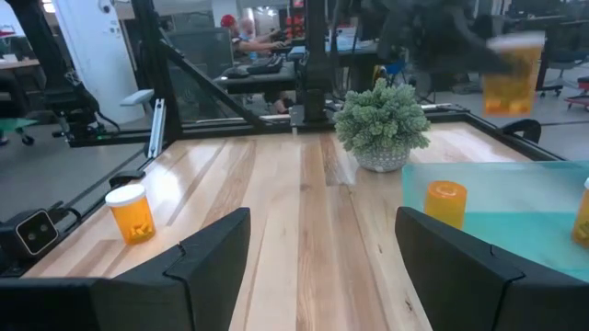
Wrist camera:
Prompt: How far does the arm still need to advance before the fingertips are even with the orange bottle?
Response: 18.0 centimeters

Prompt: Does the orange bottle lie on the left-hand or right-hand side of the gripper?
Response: right

